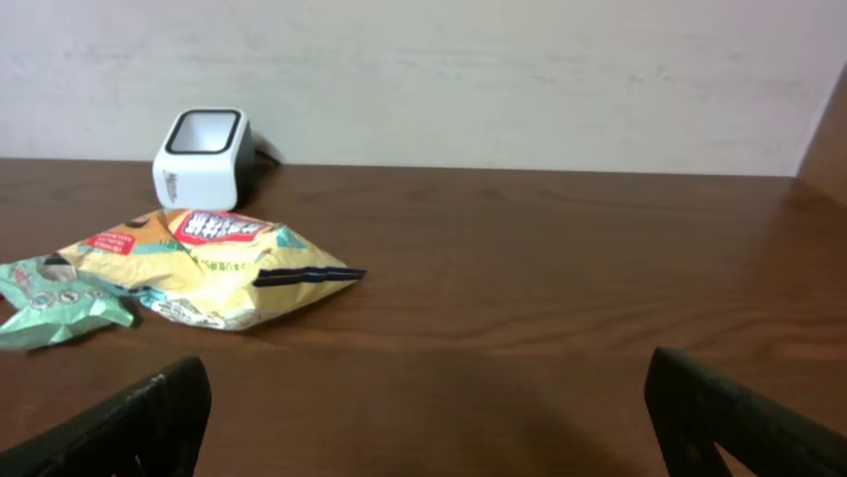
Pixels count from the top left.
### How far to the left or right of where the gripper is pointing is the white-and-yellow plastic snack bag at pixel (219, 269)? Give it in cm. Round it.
15 cm to the left

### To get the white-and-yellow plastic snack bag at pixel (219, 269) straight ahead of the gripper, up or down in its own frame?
down

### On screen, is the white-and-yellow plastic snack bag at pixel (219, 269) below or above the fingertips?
above

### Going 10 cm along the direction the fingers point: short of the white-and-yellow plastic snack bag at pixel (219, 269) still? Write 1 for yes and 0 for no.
1

